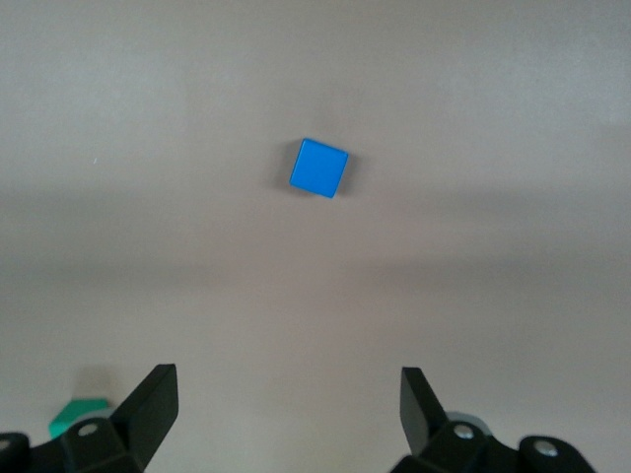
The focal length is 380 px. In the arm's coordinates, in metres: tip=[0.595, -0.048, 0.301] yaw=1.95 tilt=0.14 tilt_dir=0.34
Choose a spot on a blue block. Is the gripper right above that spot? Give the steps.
Blue block: at (318, 167)
Going straight down, the gripper lands at: (307, 223)
Gap right in the image ≈ 0.013 m
Gap up in the image ≈ 0.070 m
Image right, in the arm's axes = (cos(yaw), sin(yaw)) = (cos(1.95), sin(1.95)) = (-0.370, 0.929)
Image up, in the arm's axes = (-sin(yaw), cos(yaw)) = (-0.929, -0.370)
Move = gap right × image right + gap up × image up = 0.013 × (-0.370, 0.929) + 0.070 × (-0.929, -0.370) = (-0.070, -0.014) m
New position = tip + move = (0.595, -0.048) + (-0.070, -0.014) = (0.525, -0.062) m
Length of the move = √((-0.070)² + (-0.014)²) = 0.071 m
Lined up (within 0.02 m)? 0.071 ≥ 0.02, so no
